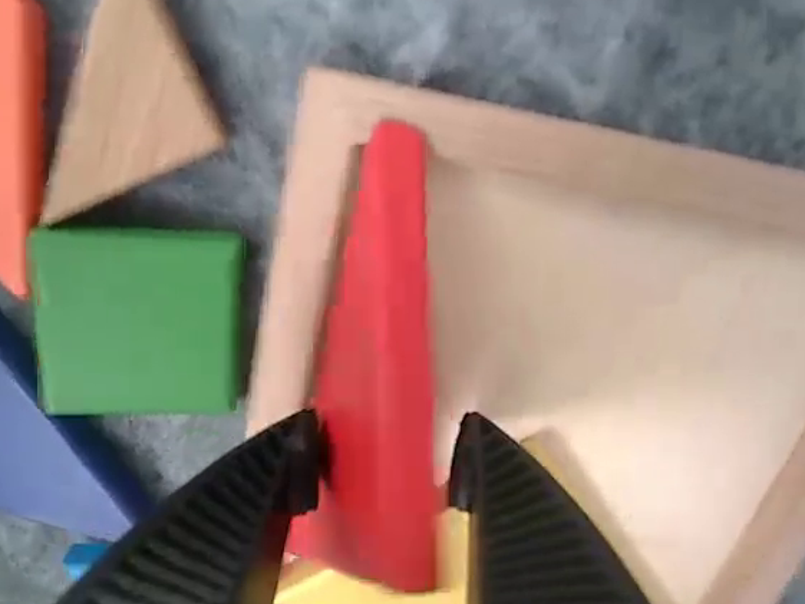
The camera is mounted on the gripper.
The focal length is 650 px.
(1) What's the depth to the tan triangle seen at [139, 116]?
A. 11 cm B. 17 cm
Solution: A. 11 cm
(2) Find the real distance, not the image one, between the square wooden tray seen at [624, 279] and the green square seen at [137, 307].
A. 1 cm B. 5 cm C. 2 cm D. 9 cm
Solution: D. 9 cm
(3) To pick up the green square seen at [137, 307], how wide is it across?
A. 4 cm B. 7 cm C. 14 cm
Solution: A. 4 cm
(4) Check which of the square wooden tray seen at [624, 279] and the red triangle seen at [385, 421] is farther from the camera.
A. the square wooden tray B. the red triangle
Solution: A. the square wooden tray
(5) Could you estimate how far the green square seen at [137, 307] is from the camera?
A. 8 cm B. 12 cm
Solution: B. 12 cm
